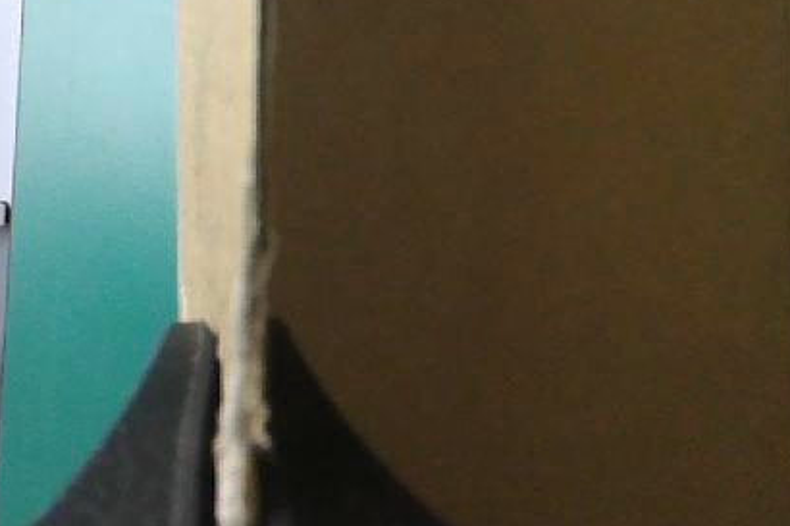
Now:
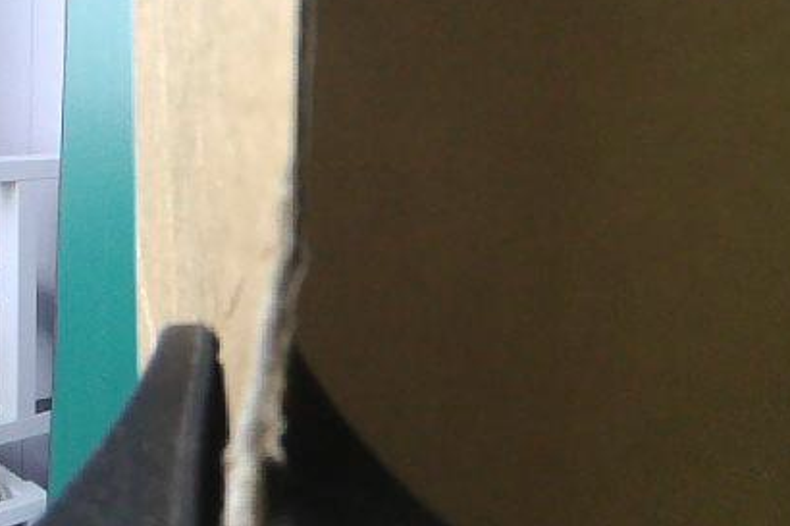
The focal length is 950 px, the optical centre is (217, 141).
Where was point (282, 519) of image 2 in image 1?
on the gripper
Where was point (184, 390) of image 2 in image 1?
on the gripper
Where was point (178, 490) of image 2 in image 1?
on the gripper
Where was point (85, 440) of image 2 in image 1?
[35, 480]
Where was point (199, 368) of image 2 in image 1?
on the gripper
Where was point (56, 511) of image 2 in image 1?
on the gripper
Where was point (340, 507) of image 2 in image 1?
on the gripper
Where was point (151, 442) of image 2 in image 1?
on the gripper
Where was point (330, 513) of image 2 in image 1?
on the gripper
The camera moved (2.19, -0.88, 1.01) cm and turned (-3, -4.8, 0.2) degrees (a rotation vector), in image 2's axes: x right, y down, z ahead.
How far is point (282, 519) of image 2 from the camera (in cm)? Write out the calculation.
In image 1: it moves with the camera, so can't triangulate
Estimated depth: about 7.5 cm
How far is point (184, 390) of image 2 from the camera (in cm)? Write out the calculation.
In image 1: it moves with the camera, so can't triangulate
Estimated depth: about 9.7 cm
